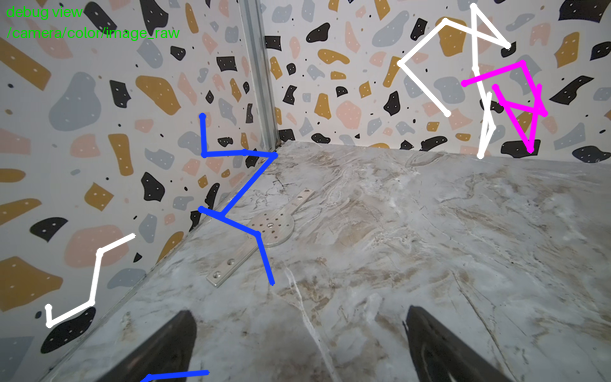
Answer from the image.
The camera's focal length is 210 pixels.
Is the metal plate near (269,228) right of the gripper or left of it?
Left.

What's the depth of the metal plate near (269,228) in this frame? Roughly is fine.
About 30 cm.

